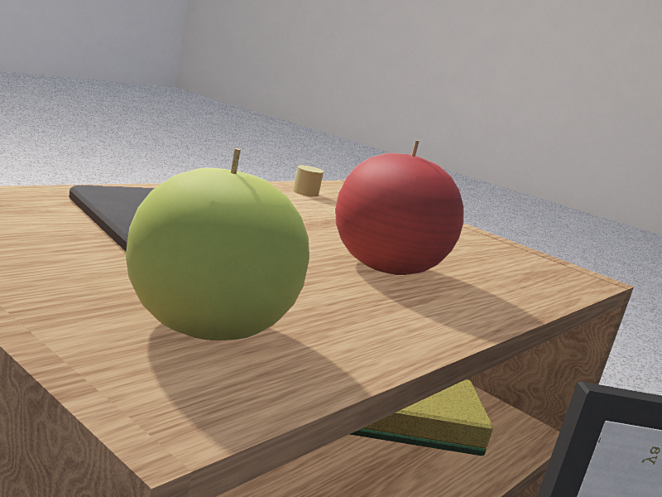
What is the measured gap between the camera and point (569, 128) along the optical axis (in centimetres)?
346.7

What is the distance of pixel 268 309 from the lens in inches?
10.57

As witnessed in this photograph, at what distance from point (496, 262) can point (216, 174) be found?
295 millimetres

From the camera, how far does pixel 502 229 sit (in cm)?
265.1

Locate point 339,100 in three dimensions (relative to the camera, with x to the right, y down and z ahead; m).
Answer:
(0.054, -0.911, 4.200)

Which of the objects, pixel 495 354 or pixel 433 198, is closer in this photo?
pixel 495 354

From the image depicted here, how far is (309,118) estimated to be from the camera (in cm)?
433.9

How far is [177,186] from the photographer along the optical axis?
0.266 m

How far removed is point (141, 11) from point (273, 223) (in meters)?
4.670

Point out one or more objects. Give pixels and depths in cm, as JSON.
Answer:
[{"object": "cap", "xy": [308, 180], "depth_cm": 58.6}]

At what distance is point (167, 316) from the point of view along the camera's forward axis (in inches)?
10.46

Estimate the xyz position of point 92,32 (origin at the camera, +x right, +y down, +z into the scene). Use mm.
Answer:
(-1489, -1344, 4250)

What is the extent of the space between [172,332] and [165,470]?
0.094 meters

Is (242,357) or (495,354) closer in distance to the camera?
(242,357)

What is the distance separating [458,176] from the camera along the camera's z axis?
3704 millimetres

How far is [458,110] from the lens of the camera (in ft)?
12.418

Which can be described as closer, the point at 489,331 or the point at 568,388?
the point at 489,331

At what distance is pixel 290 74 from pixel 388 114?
76.5cm
